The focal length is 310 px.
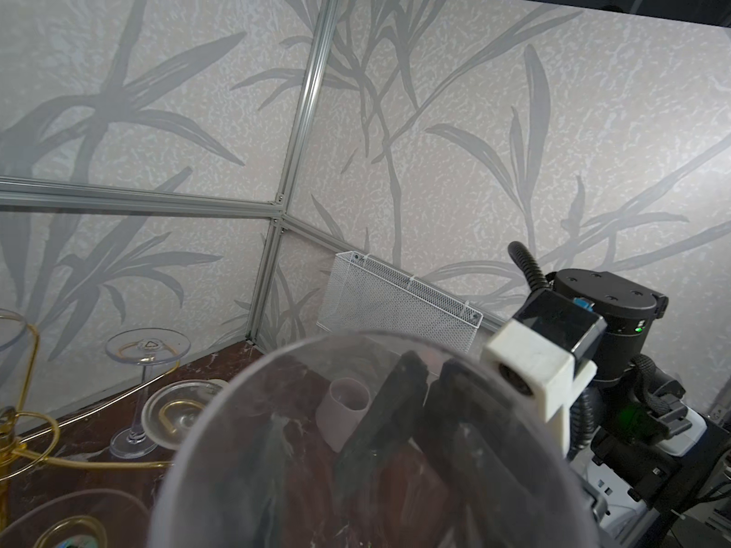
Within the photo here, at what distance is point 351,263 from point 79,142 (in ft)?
1.684

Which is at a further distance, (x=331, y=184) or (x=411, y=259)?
(x=331, y=184)

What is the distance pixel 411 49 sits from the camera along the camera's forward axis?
0.697 meters

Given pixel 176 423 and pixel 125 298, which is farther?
pixel 125 298

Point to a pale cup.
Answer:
(343, 408)

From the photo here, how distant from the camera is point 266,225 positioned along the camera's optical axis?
2.918ft

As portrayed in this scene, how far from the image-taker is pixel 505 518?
0.109 meters

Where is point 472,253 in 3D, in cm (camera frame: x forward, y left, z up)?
(69.4, -24.2, 4.4)

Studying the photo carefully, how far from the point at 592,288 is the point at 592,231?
1.634 feet

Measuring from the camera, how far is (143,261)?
625mm

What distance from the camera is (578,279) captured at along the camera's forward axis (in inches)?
8.41

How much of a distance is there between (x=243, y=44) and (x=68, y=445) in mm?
756

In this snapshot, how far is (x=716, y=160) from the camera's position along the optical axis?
50.7 centimetres

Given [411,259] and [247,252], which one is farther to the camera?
[247,252]

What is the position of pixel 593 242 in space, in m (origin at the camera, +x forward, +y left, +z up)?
(0.595, -0.445, 0.057)

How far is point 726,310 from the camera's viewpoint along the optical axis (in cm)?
52.4

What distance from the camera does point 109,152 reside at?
19.91 inches

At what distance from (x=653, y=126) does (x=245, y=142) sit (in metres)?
0.811
